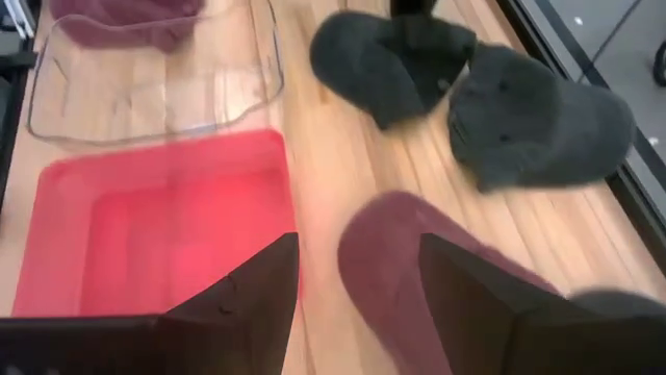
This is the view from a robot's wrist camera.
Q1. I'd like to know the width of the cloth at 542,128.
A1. Approx. 13.7cm.

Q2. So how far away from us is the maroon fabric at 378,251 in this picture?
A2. Approx. 33.9cm.

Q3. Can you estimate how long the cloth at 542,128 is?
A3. Approx. 20.4cm.

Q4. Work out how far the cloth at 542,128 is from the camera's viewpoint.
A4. Approx. 38.3cm.

